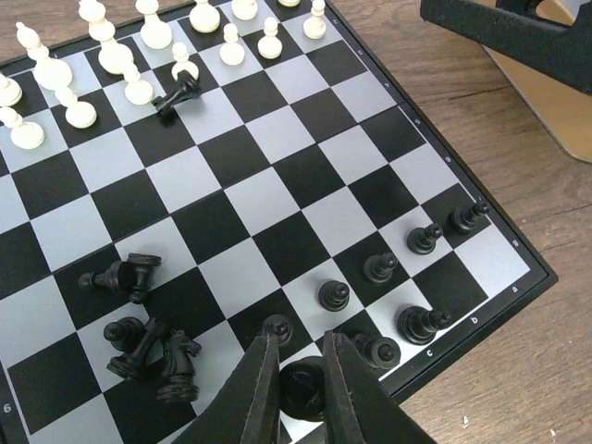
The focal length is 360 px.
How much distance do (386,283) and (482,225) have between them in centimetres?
7.1

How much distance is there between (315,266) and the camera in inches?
7.60

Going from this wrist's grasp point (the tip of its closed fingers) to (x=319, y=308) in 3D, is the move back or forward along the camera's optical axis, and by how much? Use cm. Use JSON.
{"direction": "forward", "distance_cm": 9.1}

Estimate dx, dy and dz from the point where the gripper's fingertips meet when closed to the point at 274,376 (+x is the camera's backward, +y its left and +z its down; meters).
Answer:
(0.020, 0.006, -0.003)

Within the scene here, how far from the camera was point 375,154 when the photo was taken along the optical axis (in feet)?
0.728

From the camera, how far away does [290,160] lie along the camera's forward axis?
214mm

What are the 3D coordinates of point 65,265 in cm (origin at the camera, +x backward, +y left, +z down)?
(-18.1, 11.8, 2.0)

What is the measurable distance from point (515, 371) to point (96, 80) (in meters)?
0.300

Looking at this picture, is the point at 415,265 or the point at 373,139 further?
the point at 373,139

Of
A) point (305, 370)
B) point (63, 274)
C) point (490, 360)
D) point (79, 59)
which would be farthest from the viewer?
point (79, 59)

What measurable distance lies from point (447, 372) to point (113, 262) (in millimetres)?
187

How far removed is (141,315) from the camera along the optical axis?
176mm

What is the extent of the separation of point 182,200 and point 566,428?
9.51 inches

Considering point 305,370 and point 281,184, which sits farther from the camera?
point 281,184

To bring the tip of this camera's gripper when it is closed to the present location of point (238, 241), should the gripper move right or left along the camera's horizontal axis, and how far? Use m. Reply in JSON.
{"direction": "left", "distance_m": 0.033}

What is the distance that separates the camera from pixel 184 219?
19.5 centimetres

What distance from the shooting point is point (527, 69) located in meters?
0.260

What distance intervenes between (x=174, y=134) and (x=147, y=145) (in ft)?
0.054

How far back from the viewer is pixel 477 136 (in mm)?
256

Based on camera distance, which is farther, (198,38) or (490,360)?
(198,38)

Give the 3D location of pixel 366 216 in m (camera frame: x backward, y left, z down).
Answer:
(-0.207, -0.038, -0.005)

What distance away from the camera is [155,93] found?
0.725 feet

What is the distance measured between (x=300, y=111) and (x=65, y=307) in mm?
168

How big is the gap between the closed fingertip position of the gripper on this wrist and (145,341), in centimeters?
9.9

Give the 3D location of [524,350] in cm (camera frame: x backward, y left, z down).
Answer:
(-20.6, -12.9, 7.2)

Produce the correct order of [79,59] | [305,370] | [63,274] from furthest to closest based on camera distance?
[79,59] > [63,274] > [305,370]

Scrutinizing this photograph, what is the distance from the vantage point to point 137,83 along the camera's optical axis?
8.21 inches
